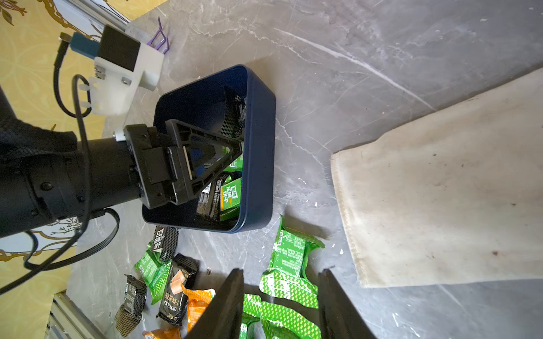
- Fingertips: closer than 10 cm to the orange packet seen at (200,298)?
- no
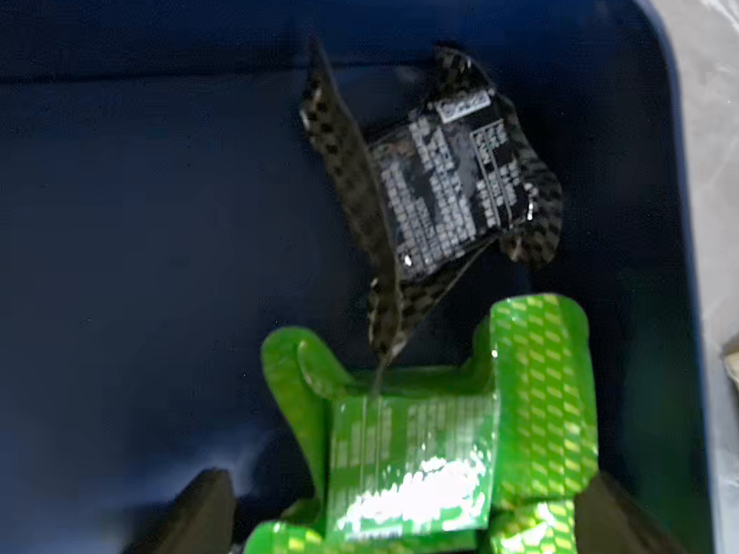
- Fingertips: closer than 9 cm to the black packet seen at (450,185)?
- yes
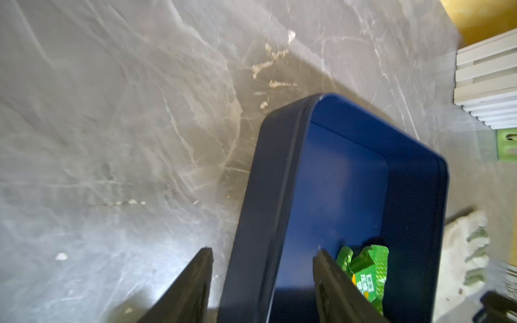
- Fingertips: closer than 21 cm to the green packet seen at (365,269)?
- yes
